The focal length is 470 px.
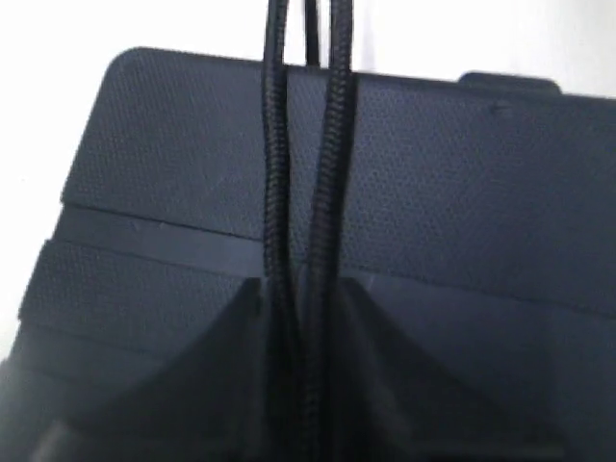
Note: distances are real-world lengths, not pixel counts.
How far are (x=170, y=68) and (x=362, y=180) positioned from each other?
0.071m

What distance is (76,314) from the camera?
13.4 cm

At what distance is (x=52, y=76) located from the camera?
0.239 m

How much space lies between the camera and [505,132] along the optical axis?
0.126 m

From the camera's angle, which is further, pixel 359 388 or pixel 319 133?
pixel 319 133

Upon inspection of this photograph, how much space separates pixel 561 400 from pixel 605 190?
5.2 cm

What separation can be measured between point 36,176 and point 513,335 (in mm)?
213

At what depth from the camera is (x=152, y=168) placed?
141 mm

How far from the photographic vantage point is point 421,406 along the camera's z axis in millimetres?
63

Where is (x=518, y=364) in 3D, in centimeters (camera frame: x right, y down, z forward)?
(5.0, 3.6, 11.2)

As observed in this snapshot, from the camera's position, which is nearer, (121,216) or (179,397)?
(179,397)

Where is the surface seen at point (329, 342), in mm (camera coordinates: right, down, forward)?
(6, 34, 120)

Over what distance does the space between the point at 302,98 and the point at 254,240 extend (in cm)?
4.4

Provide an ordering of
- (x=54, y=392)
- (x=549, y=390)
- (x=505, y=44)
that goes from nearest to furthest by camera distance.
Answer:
(x=549, y=390) → (x=54, y=392) → (x=505, y=44)

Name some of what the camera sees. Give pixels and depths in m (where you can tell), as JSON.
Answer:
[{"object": "black cord", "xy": [332, 144]}, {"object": "ribbed lid", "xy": [462, 192], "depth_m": 0.124}]

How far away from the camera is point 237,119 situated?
140mm

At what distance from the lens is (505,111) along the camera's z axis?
0.417ft

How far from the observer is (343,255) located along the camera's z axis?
0.400 feet
